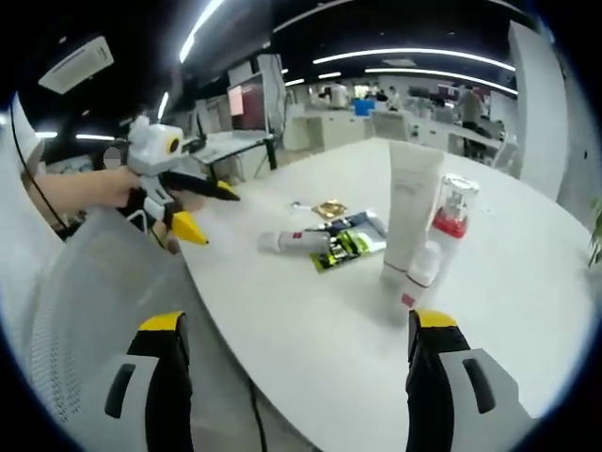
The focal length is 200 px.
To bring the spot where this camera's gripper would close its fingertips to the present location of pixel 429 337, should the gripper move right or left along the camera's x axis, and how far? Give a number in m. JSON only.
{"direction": "right", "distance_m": 0.046}

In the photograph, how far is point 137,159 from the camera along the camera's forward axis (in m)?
0.19

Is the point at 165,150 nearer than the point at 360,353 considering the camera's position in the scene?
No

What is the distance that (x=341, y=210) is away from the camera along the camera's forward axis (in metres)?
0.43

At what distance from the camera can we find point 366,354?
182 mm

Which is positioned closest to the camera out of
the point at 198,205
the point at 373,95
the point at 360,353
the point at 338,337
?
the point at 360,353

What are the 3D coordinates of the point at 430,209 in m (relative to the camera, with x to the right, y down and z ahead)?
(0.139, -0.018, 0.176)

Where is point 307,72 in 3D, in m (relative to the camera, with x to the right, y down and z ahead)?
(0.253, -4.132, 4.194)

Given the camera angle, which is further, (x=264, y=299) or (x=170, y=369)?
(x=264, y=299)

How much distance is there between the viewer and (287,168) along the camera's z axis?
0.74 meters

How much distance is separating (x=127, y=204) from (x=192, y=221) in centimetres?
14.7

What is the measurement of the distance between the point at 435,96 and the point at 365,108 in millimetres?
2877

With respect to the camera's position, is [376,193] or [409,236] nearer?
[409,236]

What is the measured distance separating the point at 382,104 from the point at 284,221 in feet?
9.95

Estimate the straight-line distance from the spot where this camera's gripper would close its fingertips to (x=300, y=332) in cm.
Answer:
11.9

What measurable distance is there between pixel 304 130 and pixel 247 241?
340.6cm

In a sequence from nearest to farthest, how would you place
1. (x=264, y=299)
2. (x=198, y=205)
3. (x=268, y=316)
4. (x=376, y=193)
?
(x=268, y=316)
(x=264, y=299)
(x=376, y=193)
(x=198, y=205)

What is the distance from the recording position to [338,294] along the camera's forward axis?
10.27 inches

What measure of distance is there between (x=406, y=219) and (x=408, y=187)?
0.04 metres

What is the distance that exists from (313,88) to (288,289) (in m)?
5.67

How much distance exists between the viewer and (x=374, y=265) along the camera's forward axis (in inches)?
11.55

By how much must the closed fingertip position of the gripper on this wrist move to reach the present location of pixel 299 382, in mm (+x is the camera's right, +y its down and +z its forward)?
(-9, 112, 39)

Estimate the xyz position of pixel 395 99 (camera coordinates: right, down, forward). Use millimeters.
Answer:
(2596, -3386, 4038)

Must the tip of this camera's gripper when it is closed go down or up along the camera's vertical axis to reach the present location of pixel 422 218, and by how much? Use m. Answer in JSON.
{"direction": "up", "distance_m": 0.064}

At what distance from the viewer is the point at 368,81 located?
4.05m

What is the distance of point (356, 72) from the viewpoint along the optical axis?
3990 millimetres

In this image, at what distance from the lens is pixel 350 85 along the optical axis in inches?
166.43
